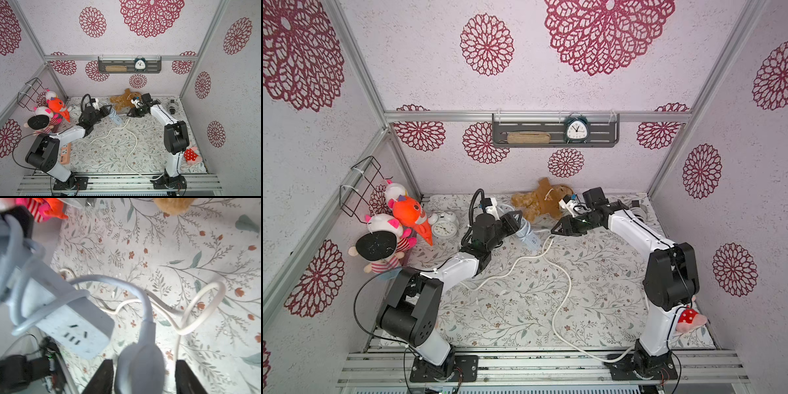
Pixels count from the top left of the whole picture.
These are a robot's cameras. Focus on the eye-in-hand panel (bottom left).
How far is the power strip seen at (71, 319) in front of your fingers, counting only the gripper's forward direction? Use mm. approx. 46 millimetres
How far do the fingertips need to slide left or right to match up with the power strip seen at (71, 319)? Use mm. 68 millimetres to the left
